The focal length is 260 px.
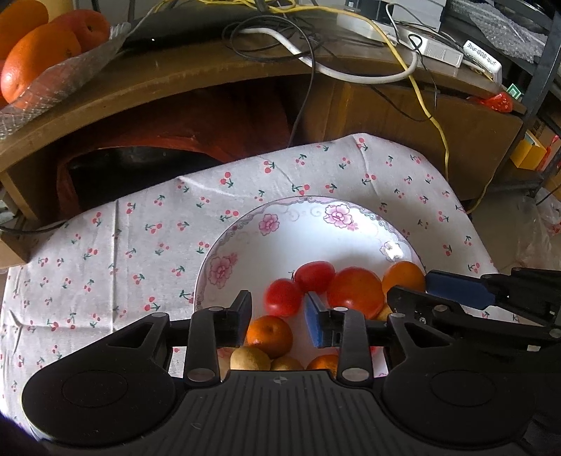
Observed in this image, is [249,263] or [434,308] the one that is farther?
[249,263]

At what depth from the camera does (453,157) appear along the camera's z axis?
35.4 centimetres

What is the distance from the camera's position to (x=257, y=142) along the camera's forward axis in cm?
35.1

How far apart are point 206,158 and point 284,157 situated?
0.10 metres

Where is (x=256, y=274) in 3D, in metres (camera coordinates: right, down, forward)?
(-0.019, 0.031, 0.215)

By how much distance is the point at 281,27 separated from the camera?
0.23 m

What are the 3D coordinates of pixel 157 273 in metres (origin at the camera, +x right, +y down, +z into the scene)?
(-0.113, 0.033, 0.221)

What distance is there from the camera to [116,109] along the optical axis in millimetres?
169

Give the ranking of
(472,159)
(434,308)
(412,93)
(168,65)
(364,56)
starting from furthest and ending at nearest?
(472,159) > (412,93) > (364,56) > (168,65) > (434,308)

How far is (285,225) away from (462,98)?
0.34 meters

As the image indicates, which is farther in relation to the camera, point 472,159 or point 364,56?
point 472,159

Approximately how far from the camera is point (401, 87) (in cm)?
25.6

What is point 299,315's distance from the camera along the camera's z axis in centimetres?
19.6

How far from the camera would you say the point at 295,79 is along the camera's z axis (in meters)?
0.39

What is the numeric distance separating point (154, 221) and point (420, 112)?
1.123ft

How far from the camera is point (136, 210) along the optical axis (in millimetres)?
254

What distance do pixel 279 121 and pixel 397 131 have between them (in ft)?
0.61

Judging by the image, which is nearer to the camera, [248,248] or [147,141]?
[248,248]

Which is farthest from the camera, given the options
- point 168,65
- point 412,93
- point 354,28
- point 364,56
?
point 354,28

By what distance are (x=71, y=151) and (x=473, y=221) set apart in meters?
0.93

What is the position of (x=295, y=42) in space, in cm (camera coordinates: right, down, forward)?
(1.5, -19.1, 20.5)

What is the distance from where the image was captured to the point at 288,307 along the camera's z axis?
7.19 inches
